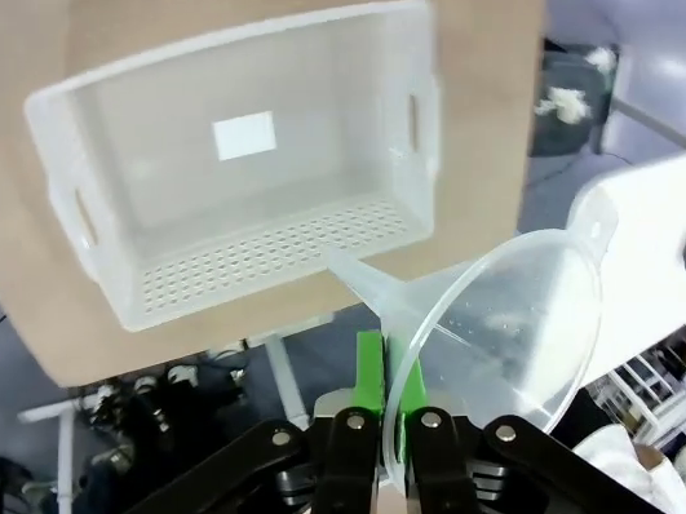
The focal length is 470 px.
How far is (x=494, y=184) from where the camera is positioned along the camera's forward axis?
20.09 inches

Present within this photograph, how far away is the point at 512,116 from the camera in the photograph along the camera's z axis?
0.463m

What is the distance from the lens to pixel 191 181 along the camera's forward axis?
39.2 centimetres

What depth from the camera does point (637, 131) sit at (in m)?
1.734

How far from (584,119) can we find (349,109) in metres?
0.925

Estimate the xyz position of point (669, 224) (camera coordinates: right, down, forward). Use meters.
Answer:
(0.605, -0.059, 0.716)

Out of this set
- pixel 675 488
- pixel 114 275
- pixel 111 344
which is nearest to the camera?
pixel 114 275

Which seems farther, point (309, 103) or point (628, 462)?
point (628, 462)

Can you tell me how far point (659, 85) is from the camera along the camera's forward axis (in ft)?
5.237

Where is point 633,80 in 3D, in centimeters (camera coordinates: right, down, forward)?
(117.7, -71.9, 154.6)

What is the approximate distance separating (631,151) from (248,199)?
2.008 m

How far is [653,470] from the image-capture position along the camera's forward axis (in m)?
1.383

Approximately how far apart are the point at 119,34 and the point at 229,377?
1.519 m

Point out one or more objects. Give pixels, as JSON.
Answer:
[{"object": "clear funnel", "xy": [510, 319]}]

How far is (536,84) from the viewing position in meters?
0.449

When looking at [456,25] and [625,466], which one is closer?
[456,25]

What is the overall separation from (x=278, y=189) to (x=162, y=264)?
0.132 m

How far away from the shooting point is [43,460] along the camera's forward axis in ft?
5.652
